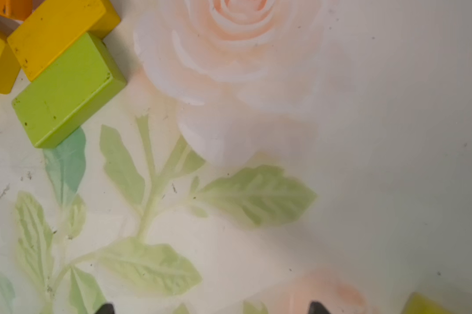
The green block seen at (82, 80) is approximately four centimetres in width.
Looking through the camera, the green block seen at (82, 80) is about sixteen centimetres away.
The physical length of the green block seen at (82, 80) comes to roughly six centimetres.
